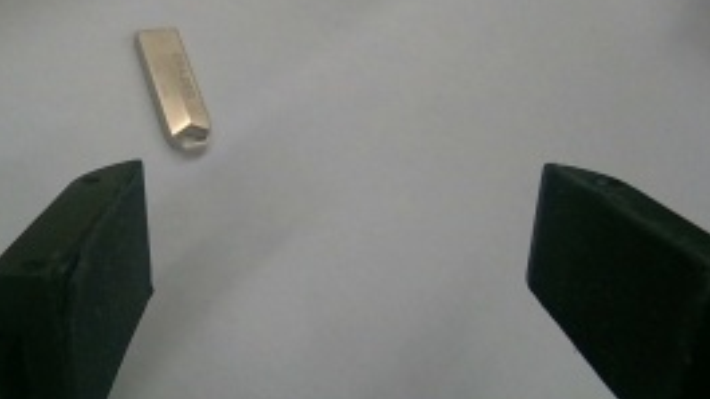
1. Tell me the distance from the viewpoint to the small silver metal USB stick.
Approximately 164 millimetres
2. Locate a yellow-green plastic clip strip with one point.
I can't find the yellow-green plastic clip strip in this picture.
